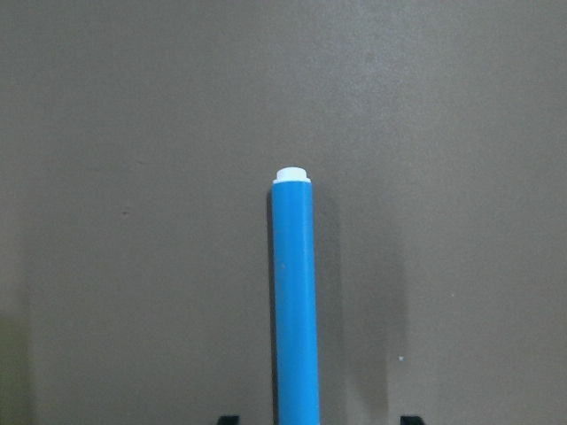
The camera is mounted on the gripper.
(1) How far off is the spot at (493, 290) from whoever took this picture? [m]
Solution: about 0.169m
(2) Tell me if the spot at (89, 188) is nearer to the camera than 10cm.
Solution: no
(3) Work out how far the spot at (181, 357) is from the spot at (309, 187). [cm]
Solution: about 8.4cm
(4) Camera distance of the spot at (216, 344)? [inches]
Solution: about 6.4in
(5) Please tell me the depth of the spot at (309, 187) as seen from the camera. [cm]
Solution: about 15.9cm
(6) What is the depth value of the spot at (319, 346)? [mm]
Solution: about 164mm
